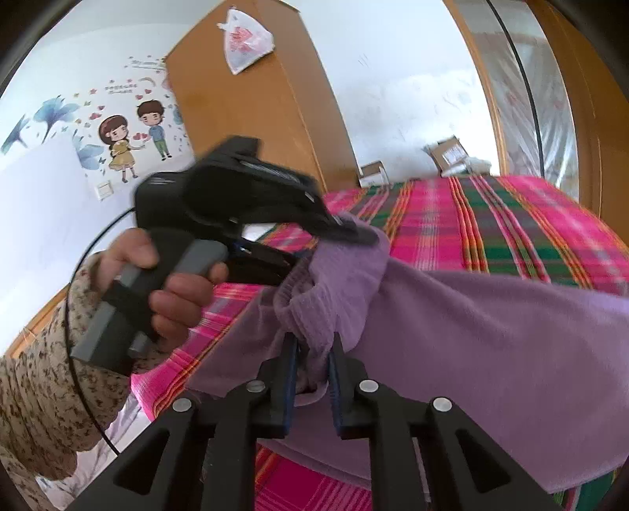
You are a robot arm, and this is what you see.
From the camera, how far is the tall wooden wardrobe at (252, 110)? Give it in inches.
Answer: 38.9 inches or so.
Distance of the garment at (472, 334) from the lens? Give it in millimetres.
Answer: It's 148 millimetres away.
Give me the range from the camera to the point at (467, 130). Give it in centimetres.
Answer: I'd say 102.0 centimetres.
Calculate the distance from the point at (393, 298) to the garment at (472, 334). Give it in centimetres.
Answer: Best guess: 7.6 centimetres.
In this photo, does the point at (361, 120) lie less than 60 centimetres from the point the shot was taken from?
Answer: nope
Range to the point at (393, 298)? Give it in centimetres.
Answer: The camera is 19.9 centimetres from the point at (393, 298).
